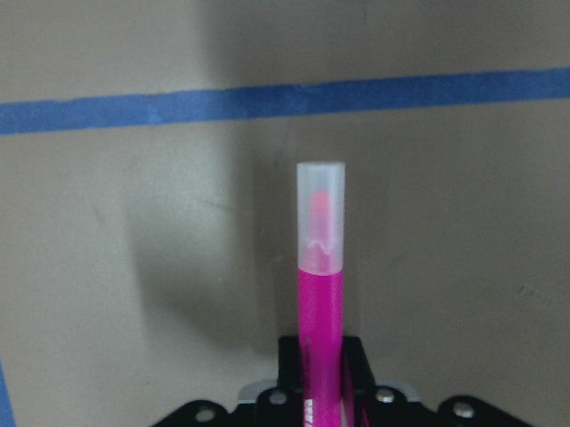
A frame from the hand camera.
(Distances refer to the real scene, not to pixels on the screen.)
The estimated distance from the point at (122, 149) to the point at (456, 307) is 5.2 in.
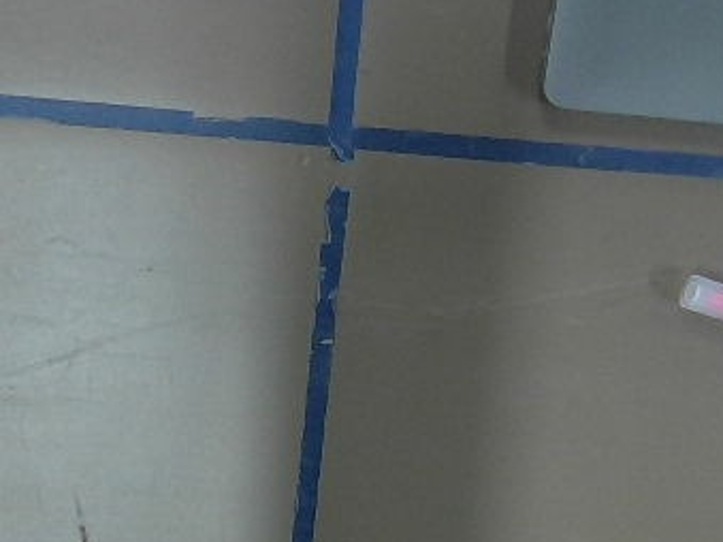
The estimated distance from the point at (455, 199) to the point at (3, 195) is 7.7 in.
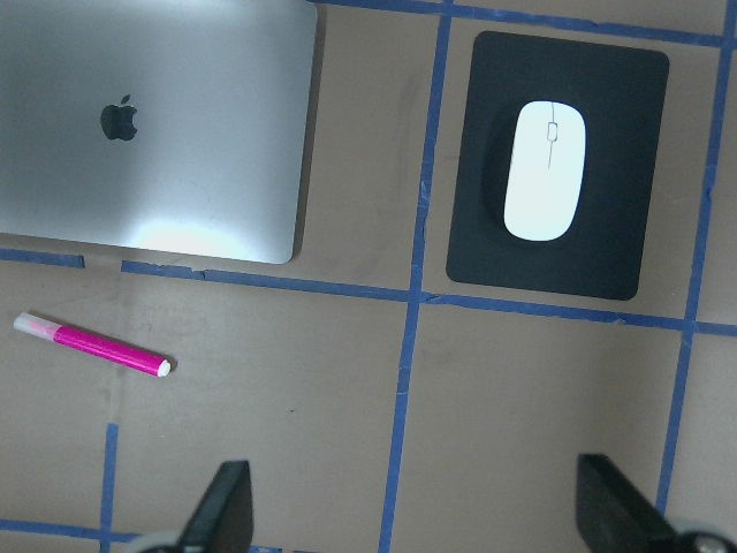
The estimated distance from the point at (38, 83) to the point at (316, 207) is 9.7 in.
